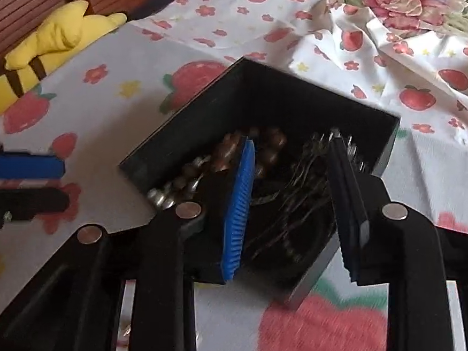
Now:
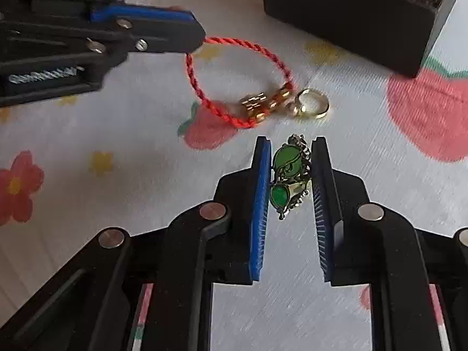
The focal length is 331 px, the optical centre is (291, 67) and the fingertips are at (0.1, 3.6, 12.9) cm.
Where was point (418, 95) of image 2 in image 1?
[294, 331]
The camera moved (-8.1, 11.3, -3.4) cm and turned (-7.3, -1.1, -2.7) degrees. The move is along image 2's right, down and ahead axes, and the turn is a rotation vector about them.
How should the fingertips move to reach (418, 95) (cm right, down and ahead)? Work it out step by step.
In image 1: (294, 331)
Lens distortion: too large to triangulate
Depth by eye ≈ 19.5 cm
Right of the camera ≈ 8.0 cm
Down from the camera ≈ 1.8 cm
From the fingertips = (right, down, depth) - fingertips = (8.0, 1.8, 19.5) - (0.1, 3.6, 12.9) = (7.9, -1.8, 6.6) cm
Would the fingertips close on that exact spot? no
